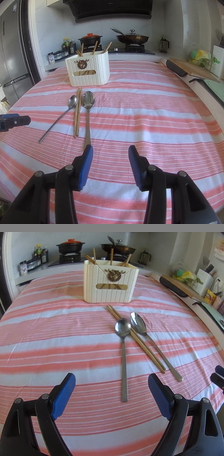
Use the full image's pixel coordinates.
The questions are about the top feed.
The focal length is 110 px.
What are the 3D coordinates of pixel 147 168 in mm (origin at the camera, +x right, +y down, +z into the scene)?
(29, 45, 72)

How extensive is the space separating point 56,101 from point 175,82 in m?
0.508

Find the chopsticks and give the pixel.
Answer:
(77, 112)

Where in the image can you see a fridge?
(8, 60)

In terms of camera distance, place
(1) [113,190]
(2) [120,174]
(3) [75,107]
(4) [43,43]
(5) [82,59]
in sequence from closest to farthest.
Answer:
(1) [113,190] < (2) [120,174] < (3) [75,107] < (5) [82,59] < (4) [43,43]

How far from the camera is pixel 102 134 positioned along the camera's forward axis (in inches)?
8.65

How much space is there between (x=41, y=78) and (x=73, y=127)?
87.2cm

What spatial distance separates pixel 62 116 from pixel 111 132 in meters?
0.148

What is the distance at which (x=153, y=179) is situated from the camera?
0.060 meters

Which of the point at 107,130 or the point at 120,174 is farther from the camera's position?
the point at 107,130

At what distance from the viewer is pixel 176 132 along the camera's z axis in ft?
0.669

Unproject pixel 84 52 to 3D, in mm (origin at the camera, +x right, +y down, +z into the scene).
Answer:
(-270, -597, 909)

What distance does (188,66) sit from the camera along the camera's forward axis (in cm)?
42.2

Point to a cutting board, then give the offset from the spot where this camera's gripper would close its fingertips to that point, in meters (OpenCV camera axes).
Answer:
[193, 69], offset (0.413, -0.272, 0.262)

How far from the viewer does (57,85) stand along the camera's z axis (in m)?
0.450

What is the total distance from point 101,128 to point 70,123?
0.266 ft

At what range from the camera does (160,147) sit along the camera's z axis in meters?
0.182

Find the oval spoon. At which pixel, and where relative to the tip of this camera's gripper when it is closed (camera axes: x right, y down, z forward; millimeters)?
(88,113), offset (-60, -40, 144)

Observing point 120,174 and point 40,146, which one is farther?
point 40,146

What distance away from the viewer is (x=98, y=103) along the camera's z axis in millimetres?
306

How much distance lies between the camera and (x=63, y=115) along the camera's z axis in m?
0.275
